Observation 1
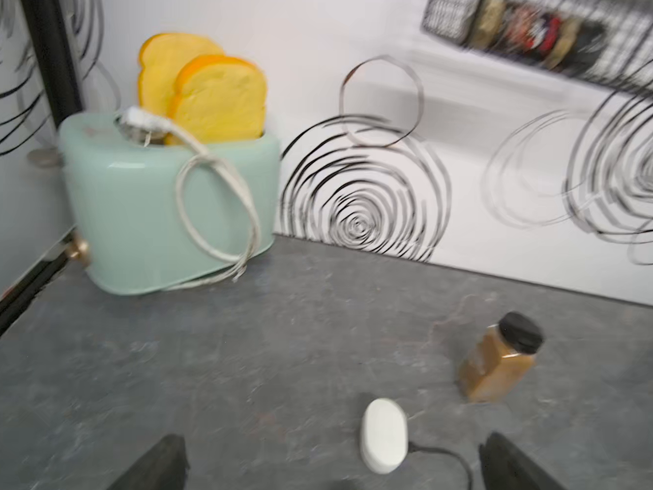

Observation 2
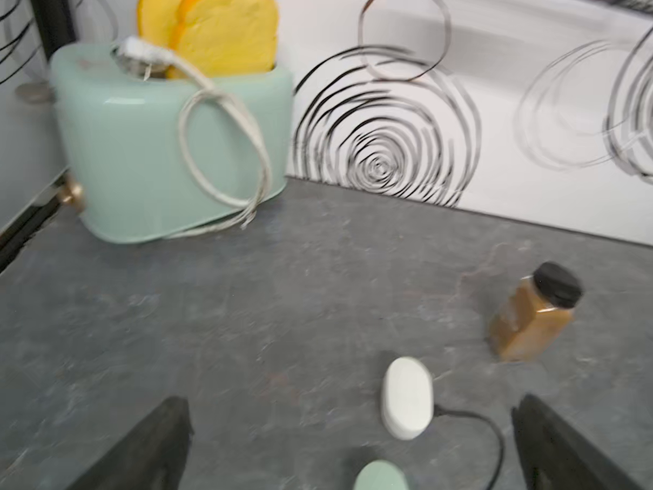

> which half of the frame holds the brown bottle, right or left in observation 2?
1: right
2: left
1
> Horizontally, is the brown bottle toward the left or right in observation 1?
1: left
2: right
2
